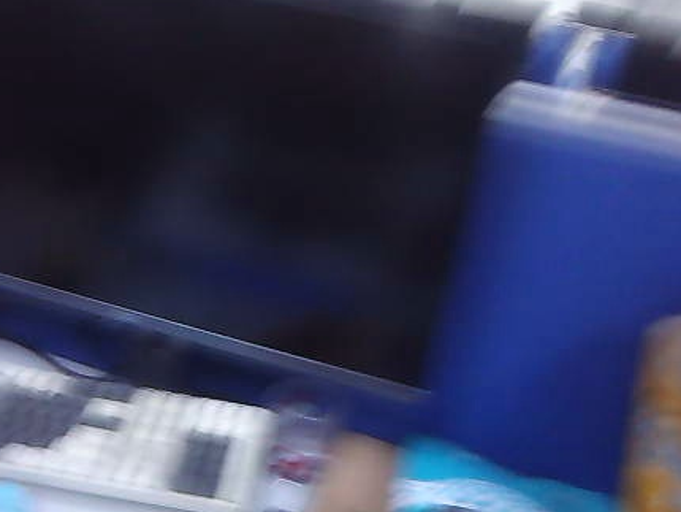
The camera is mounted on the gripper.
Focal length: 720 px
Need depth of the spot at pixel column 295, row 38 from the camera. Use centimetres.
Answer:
59.4 cm
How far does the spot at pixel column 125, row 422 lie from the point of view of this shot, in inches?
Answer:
30.2 in
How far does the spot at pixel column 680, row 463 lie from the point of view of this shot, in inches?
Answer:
26.0 in
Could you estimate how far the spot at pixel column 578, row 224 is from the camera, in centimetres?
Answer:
70.1 cm
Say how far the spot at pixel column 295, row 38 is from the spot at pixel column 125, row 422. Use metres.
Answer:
0.442 m
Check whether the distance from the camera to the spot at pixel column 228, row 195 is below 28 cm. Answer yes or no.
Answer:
No
